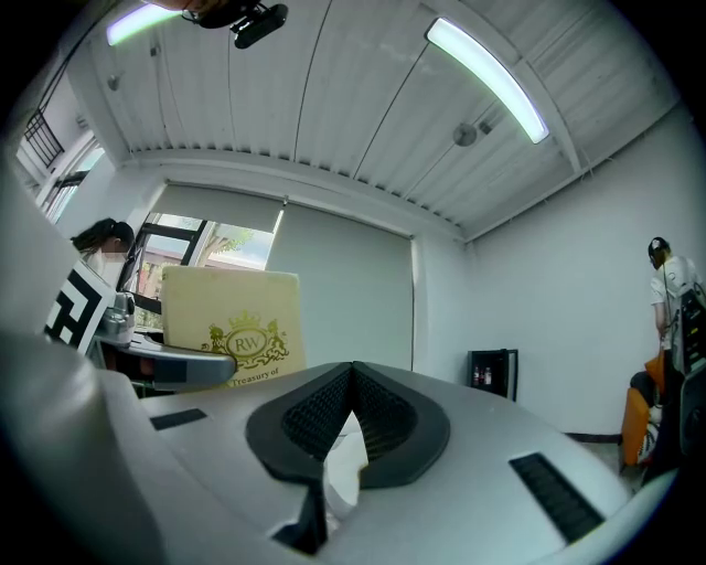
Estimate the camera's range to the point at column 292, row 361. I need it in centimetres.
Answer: 19.3 centimetres
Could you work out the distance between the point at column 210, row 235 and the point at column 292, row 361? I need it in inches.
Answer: 87.9 inches
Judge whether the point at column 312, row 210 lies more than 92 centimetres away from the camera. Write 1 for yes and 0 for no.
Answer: 1
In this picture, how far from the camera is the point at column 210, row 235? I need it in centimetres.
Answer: 159.3 centimetres
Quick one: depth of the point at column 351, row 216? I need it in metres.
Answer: 2.008 metres
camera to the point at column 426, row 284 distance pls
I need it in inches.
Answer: 75.0 inches
